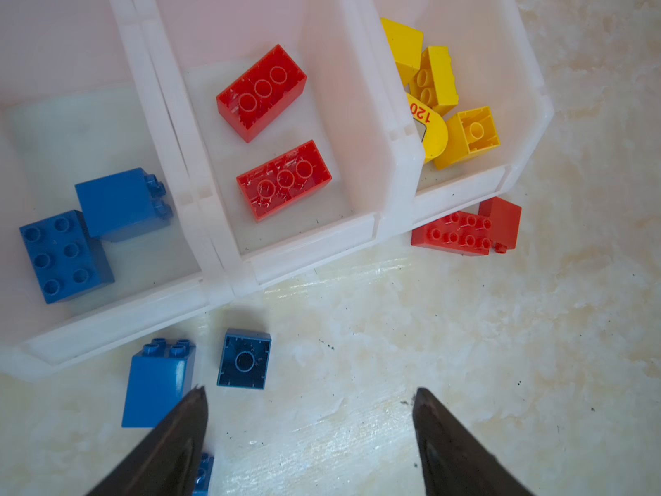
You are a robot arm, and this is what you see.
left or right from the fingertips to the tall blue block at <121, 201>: left
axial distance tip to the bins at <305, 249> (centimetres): 9.8
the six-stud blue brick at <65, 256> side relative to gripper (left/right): left
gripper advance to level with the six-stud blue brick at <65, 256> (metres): 0.086
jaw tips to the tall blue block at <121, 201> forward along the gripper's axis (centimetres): 9.9
